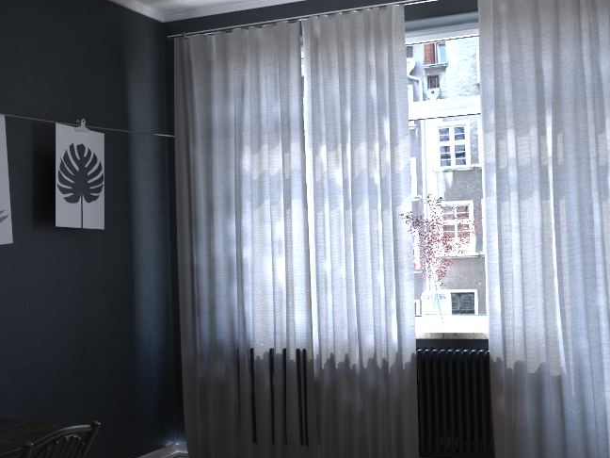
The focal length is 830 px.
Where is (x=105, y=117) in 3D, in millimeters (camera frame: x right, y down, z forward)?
(-1219, -686, 5247)

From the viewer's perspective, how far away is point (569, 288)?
173 inches

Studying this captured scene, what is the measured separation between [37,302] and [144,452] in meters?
1.37

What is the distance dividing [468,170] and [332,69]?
1.03m

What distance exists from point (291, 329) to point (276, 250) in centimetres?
50

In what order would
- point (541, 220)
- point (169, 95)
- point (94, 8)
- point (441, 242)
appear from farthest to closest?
point (169, 95) > point (94, 8) > point (441, 242) > point (541, 220)

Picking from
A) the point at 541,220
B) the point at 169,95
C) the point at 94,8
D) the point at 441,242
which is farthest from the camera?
the point at 169,95

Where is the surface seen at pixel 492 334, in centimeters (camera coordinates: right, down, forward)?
(105, 59, 462)

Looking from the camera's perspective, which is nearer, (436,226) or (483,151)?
(483,151)

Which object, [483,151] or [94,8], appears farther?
[94,8]

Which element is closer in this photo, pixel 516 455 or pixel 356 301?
pixel 516 455

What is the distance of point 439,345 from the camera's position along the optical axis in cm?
495

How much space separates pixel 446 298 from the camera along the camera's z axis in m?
4.94

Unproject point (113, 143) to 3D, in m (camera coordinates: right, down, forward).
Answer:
(-1.19, -0.53, 5.30)

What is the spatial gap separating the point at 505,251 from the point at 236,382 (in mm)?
1947

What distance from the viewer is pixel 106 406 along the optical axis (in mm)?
5136

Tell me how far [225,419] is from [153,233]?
131 cm

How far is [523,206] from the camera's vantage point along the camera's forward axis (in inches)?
178

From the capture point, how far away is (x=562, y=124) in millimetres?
4454

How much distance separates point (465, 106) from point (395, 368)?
5.44 feet

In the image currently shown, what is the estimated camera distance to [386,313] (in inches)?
191

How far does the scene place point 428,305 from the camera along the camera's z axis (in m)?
4.95

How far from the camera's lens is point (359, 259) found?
494 cm
